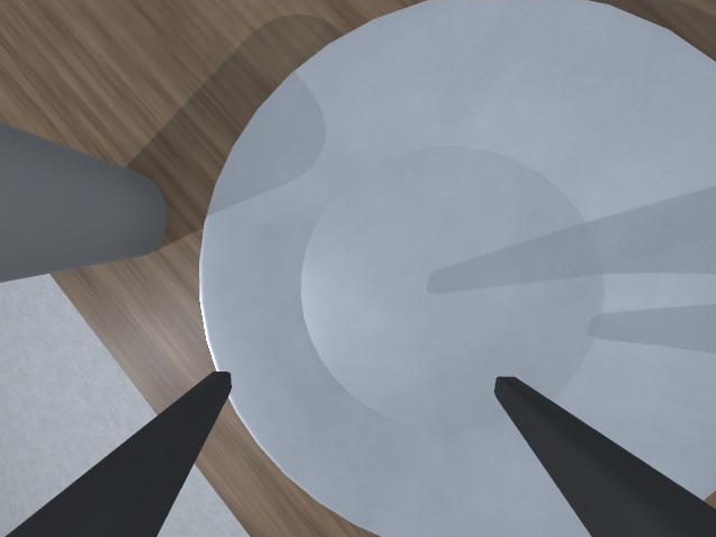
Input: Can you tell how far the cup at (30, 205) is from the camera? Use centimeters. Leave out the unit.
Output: 12
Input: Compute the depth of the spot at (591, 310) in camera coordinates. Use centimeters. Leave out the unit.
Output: 15
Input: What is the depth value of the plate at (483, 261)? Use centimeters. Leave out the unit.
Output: 16
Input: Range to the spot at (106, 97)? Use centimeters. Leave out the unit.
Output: 20
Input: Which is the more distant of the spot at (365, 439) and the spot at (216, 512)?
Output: spot at (216, 512)
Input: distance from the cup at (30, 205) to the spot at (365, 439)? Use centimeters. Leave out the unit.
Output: 19
